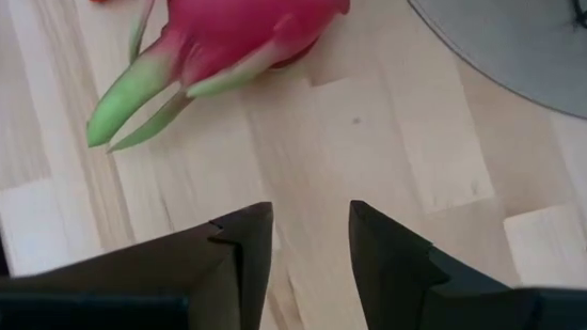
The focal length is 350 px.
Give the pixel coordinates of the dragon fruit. (243, 19)
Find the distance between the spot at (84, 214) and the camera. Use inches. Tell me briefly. 8.9 in, roughly.
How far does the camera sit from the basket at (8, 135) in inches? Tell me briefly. I can't find the basket in this picture.
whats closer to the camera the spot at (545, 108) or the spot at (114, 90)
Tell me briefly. Pretty sure it's the spot at (114, 90).
